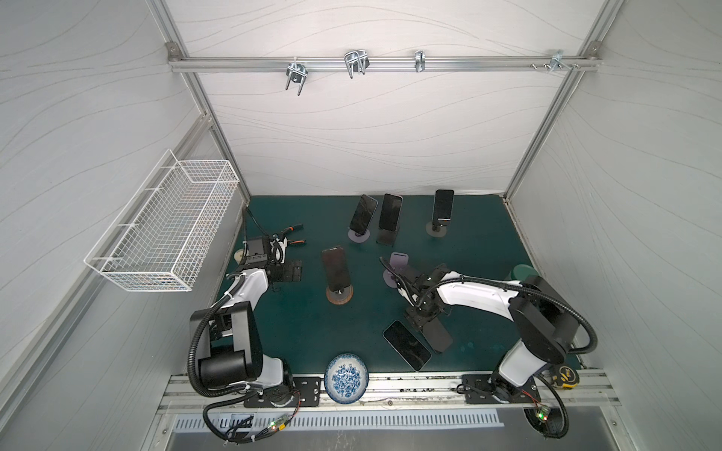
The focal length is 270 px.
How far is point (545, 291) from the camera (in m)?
0.490
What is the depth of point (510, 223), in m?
1.158
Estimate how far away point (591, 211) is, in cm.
82.5
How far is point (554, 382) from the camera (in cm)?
76.1
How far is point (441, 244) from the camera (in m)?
1.127
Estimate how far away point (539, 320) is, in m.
0.465
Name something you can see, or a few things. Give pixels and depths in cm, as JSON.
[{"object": "black phone", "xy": [366, 208], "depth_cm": 101.3}, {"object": "black phone", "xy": [395, 333], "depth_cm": 84.9}, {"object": "black phone", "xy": [442, 207], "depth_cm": 102.0}, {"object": "black phone", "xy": [390, 215], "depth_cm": 104.0}, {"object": "black stand", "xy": [386, 237], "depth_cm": 111.1}, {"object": "grey stand", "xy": [434, 230], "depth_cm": 112.9}]
